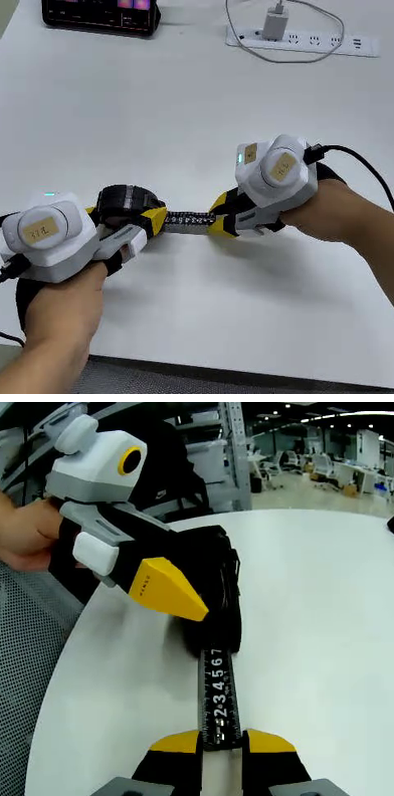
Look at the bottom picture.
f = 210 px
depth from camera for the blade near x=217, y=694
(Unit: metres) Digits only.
0.126
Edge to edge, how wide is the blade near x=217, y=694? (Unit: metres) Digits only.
0.023
